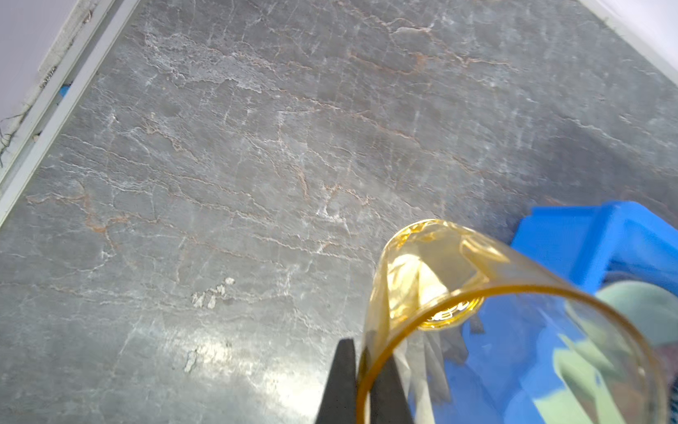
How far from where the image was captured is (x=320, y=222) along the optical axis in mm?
254

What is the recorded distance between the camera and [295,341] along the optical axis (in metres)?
0.256

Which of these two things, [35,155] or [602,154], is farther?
[602,154]

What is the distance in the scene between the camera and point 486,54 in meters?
0.263

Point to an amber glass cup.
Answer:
(449, 270)

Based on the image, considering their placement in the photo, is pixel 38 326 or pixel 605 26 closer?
pixel 38 326

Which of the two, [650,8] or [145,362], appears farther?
[650,8]

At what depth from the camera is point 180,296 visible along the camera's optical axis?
0.244 metres

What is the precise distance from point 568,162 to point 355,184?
0.231 m

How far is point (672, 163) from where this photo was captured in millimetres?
294

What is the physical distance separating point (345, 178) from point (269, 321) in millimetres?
136

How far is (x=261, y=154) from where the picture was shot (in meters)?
0.245

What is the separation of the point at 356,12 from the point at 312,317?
0.263 m

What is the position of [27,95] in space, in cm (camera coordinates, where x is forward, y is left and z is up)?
(26.2, 27.6, 9.8)

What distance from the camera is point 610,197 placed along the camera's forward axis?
286mm

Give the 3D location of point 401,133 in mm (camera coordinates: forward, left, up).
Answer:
(258, -61, 70)

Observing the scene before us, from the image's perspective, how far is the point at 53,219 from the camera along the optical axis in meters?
0.232

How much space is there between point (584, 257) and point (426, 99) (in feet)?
0.571
